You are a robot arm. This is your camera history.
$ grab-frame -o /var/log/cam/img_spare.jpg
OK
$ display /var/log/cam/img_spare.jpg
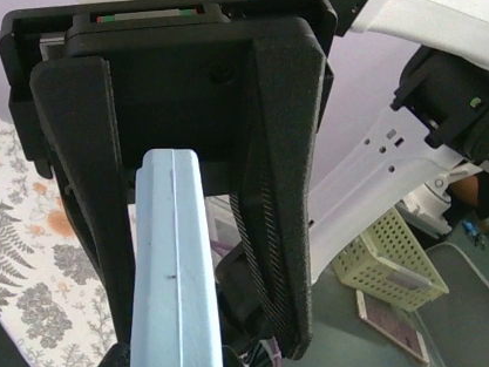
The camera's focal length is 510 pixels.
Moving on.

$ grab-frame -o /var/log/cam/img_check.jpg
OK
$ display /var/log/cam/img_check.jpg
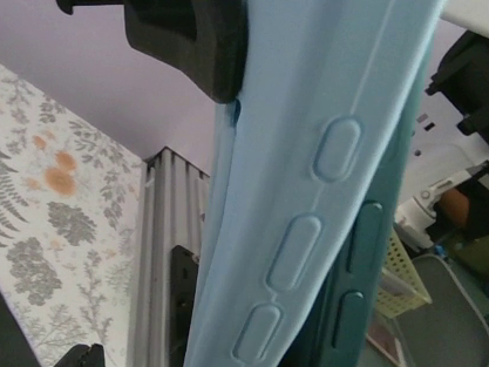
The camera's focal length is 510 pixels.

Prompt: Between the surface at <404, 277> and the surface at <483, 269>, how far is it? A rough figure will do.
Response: 209 inches

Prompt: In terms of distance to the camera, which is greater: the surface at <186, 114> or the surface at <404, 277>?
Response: the surface at <404, 277>

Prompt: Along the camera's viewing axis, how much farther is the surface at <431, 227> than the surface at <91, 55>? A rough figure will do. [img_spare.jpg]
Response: 53 inches

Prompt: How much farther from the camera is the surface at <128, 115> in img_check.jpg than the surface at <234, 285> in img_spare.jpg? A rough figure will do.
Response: 9 inches

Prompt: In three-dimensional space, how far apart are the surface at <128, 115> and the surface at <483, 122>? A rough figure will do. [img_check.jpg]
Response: 20 inches

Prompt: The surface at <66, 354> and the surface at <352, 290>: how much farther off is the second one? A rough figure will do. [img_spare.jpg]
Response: 19 inches

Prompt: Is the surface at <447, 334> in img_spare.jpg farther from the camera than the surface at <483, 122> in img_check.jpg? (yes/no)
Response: yes

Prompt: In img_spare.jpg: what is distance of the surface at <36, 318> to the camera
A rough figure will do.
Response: 18 inches

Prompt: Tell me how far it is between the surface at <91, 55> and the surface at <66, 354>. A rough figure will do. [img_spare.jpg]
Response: 16 inches

